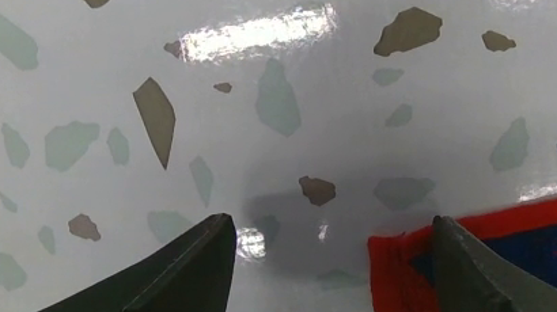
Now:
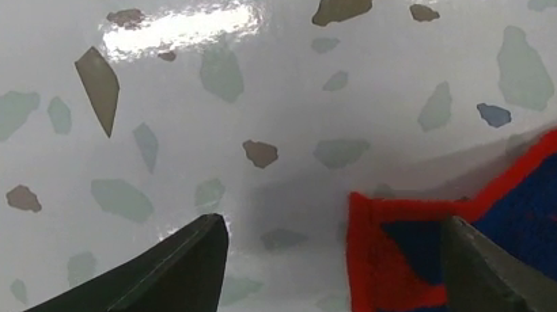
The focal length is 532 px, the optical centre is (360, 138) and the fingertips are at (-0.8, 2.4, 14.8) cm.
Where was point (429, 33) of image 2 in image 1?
[504, 63]
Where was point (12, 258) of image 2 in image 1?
[73, 285]
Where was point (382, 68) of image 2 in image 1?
[450, 102]
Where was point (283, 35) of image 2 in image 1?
[342, 66]
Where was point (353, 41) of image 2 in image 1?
[419, 72]
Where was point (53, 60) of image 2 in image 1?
[112, 90]
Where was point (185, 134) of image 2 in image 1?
[240, 168]
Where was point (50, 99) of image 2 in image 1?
[110, 130]
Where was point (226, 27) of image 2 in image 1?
[283, 57]
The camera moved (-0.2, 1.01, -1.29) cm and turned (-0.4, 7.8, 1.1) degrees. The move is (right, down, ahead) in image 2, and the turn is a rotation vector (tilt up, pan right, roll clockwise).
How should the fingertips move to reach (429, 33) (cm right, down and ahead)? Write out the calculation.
In image 1: (504, 63)
Lens distortion: small
Corrected for the turn = (504, 63) rotated by (0.4, -7.8, -1.1) degrees = (427, 59)
Shift in y = 59 - 33 = 26 px
Pixels from centre = 59 - 138 = -79 px
Depth = (focal length × move down - pixels from centre × move ahead) / shift = (532 × 1.01 - (-79) × (-1.29)) / 26 = (537.32 - 101.91) / 26 = 435.41 / 26 = 16.7 cm
Right of the camera = (x - centre x) × depth / focal length = (429 - 360) × 16.7 / 532 = 2.2 cm
Down from the camera = (y - centre y) × depth / focal length = (33 - 138) × 16.7 / 532 = -3.3 cm
Offset = (right, down, depth) - fingertips = (2.2, -3.3, 16.7) - (-0.8, 2.4, 14.8) = (3.0, -5.7, 1.9) cm
Between the fingers? no
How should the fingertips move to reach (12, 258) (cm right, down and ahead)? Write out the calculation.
In image 1: (73, 285)
Lens distortion: small
Corrected for the turn = (73, 285) rotated by (0.4, -7.8, -1.1) degrees = (-25, 301)
Shift in y = 301 - 258 = 43 px
Pixels from centre = 301 - 138 = 163 px
Depth = (focal length × move down - pixels from centre × move ahead) / shift = (532 × 1.01 - 163 × (-1.29)) / 43 = (537.32 - (-210.27)) / 43 = 747.59 / 43 = 17.4 cm
Right of the camera ≈ -11.6 cm
Down from the camera ≈ 4.0 cm
Offset = (right, down, depth) - fingertips = (-11.6, 4.0, 17.4) - (-0.8, 2.4, 14.8) = (-10.8, 1.6, 2.6) cm
Between the fingers? no
